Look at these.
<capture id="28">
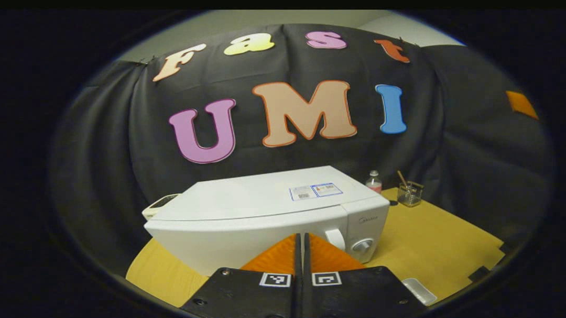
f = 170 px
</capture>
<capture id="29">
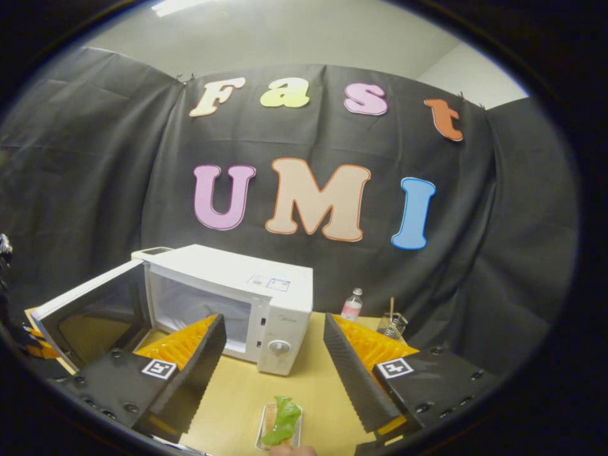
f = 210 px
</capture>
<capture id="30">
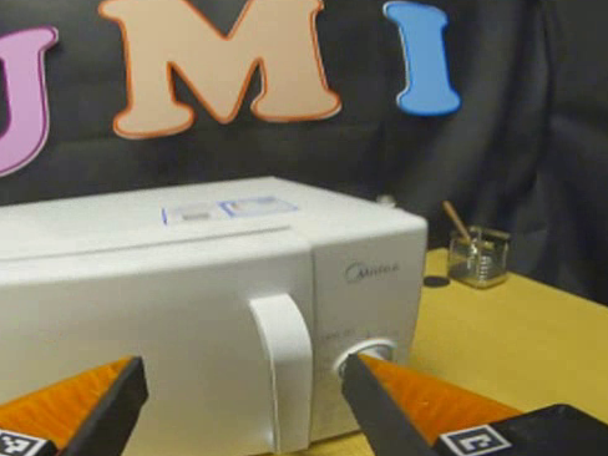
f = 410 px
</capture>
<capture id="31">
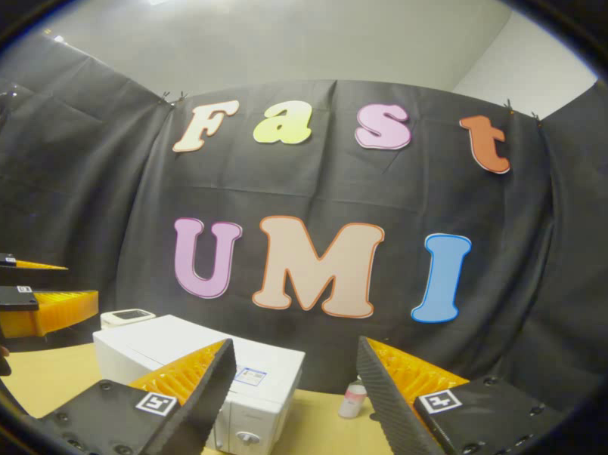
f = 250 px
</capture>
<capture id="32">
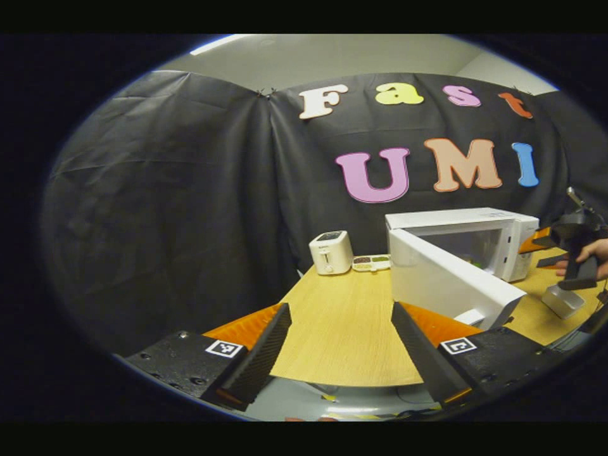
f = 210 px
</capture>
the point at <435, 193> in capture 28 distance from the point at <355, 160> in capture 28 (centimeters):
41.8
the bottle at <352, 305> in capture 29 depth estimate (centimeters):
62.0
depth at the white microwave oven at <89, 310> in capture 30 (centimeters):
17.2
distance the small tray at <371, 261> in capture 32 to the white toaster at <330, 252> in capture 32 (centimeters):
19.3
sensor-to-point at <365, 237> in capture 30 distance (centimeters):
21.5
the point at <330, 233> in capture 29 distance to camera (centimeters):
72.5
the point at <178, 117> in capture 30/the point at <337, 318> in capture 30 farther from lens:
point at <178, 117> in capture 30
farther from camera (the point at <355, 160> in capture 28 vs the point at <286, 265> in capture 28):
point at <355, 160> in capture 28
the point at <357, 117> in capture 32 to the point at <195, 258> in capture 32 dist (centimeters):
91.8
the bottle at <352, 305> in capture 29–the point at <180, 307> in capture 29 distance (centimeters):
53.9
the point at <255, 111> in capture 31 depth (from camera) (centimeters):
84.5
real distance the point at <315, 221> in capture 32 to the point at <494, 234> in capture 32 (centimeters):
71.8
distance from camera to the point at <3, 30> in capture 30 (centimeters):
42.1
